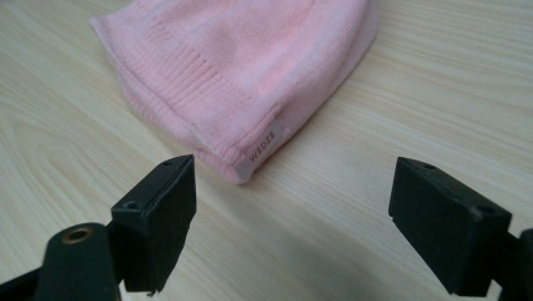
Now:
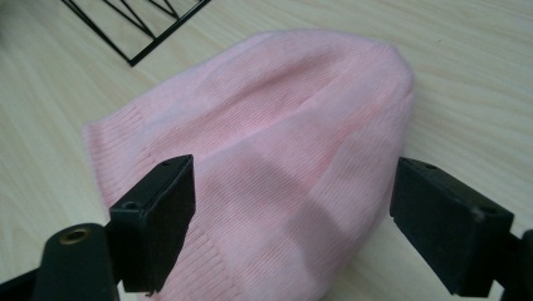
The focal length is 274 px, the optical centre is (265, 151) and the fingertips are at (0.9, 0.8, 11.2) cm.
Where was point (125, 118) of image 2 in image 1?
[130, 12]
